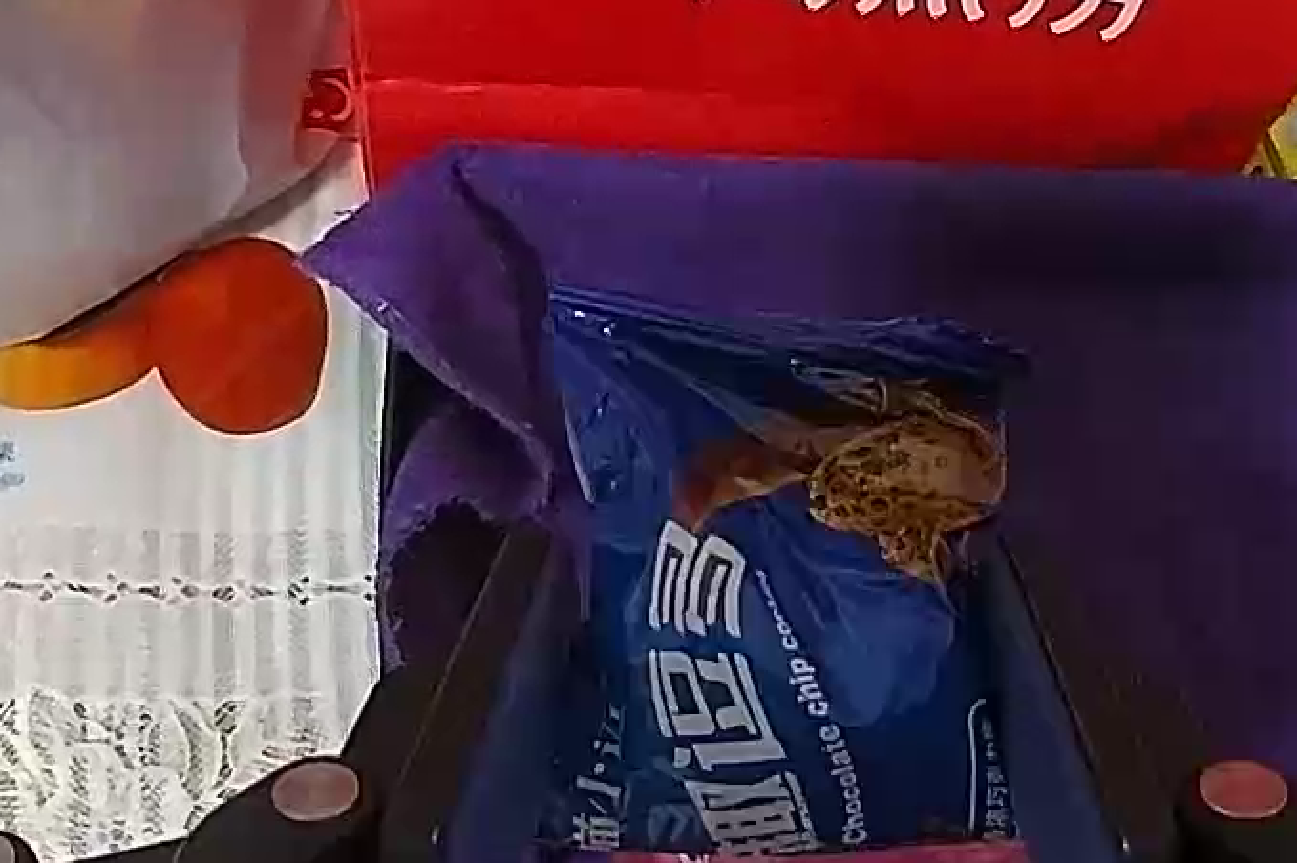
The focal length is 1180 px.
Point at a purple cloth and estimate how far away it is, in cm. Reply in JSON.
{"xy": [1213, 333], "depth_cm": 28.8}
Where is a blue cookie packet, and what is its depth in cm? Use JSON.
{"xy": [789, 489], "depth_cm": 11.3}
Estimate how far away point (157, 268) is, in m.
0.240
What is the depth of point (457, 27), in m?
0.218
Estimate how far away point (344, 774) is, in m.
0.075
